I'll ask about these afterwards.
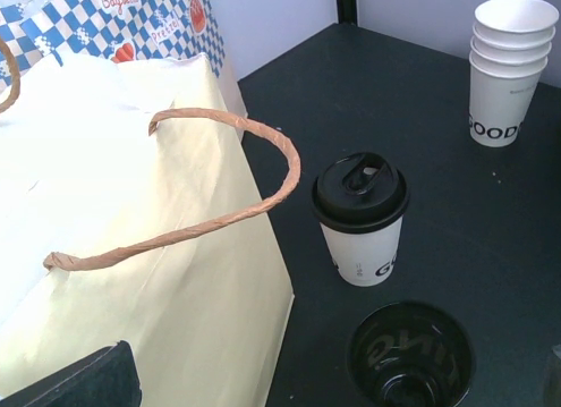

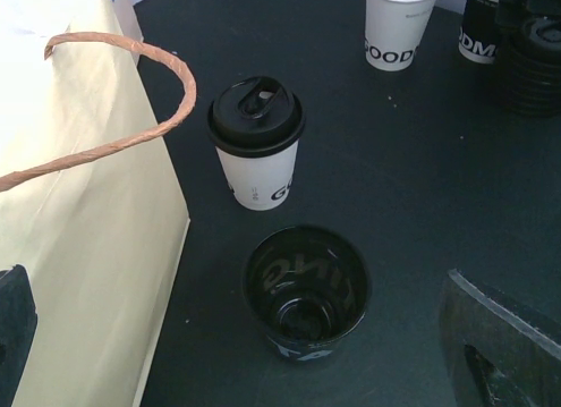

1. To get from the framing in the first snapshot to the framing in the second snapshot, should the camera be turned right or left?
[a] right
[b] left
[a]
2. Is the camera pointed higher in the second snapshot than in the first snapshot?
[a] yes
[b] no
[b]
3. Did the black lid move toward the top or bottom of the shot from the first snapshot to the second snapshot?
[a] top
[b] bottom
[a]
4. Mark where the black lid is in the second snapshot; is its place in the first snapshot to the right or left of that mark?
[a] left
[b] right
[b]
